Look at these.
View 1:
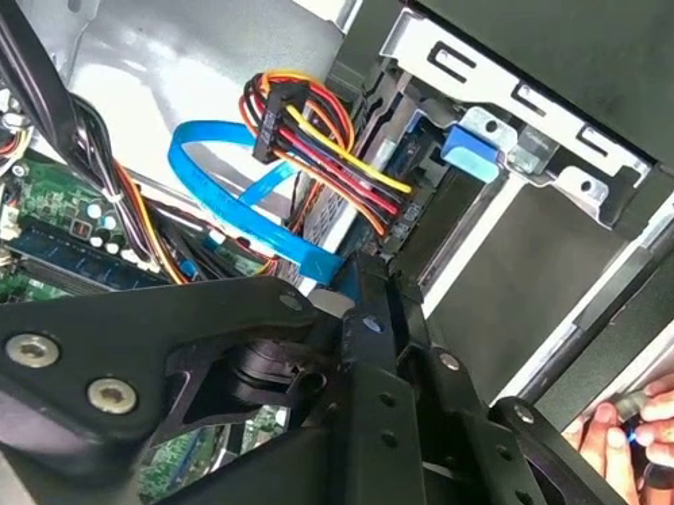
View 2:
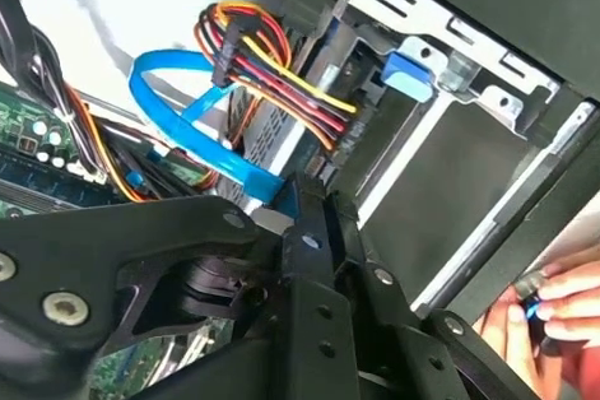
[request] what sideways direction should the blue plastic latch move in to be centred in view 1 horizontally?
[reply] Left
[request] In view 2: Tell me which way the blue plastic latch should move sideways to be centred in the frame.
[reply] Left
